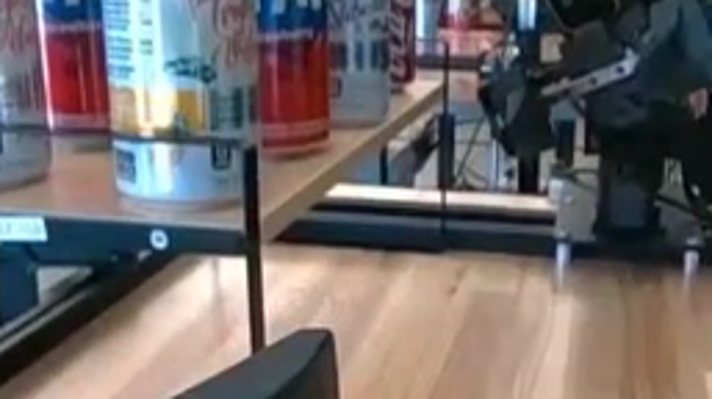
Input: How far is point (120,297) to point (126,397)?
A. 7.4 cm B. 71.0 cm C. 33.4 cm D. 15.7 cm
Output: D. 15.7 cm
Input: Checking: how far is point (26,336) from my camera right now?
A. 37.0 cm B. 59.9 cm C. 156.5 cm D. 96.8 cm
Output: B. 59.9 cm
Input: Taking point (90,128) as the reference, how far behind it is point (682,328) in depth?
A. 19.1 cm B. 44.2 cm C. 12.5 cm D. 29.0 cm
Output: C. 12.5 cm
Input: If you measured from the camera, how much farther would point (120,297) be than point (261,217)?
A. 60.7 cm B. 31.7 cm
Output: B. 31.7 cm
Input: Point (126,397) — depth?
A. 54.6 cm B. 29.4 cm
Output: A. 54.6 cm
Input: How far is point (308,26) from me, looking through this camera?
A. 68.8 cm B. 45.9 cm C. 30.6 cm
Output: B. 45.9 cm
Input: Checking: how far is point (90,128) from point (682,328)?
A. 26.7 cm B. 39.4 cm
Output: B. 39.4 cm
